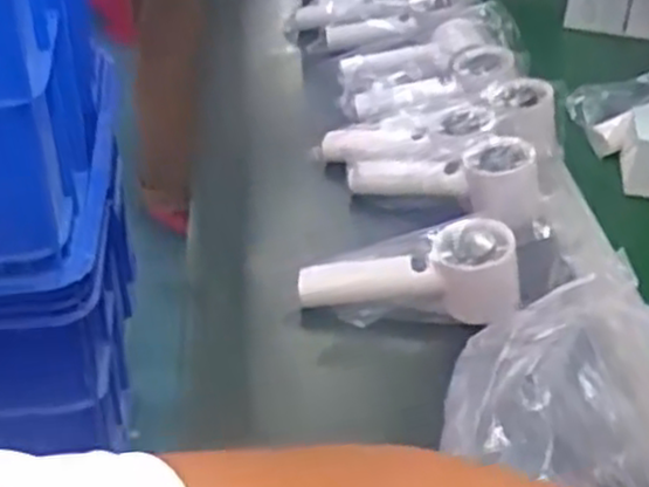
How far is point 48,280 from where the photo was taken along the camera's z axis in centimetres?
77.7

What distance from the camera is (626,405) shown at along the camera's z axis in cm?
47.9

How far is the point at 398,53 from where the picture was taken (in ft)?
3.095

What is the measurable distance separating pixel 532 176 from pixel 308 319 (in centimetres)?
22.1

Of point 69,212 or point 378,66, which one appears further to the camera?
point 378,66

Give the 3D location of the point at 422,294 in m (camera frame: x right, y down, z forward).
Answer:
(0.071, 0.037, 0.641)

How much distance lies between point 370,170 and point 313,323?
0.171 meters

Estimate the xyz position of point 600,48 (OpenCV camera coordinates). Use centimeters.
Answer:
(35.2, -24.9, 111.8)

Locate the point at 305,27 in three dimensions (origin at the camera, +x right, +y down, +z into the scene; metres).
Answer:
(-0.024, -0.277, 1.103)

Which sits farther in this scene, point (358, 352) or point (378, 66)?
point (378, 66)

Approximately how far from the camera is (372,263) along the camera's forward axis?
656mm

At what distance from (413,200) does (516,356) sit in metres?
0.295

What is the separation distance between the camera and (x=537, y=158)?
708 mm

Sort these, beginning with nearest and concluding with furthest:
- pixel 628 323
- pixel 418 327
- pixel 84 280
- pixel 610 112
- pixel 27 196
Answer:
1. pixel 628 323
2. pixel 418 327
3. pixel 27 196
4. pixel 84 280
5. pixel 610 112

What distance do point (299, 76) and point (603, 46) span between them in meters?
0.389

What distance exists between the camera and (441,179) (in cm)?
74.7

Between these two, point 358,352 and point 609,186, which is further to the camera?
point 609,186

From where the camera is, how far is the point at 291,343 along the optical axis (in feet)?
2.215

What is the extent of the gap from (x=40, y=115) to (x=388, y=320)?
1.051ft

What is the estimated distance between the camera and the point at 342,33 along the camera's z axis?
1.043 m

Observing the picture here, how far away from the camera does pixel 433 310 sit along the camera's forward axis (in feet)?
2.127

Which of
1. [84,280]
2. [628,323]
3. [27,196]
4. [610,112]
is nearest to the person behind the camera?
[628,323]

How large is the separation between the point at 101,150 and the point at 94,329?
20.8 cm
